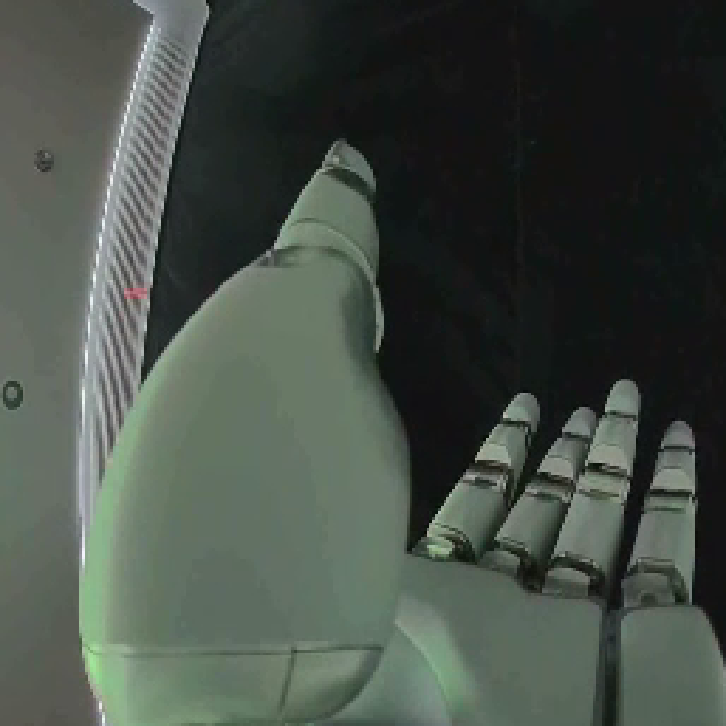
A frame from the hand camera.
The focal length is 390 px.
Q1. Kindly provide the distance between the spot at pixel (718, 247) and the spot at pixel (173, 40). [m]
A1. 1.688 meters.

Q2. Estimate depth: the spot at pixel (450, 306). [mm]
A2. 574 millimeters.

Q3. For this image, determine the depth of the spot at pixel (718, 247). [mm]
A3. 352 millimeters.

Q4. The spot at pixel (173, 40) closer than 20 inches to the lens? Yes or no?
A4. No.

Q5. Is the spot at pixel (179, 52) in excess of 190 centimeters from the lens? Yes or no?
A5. No.

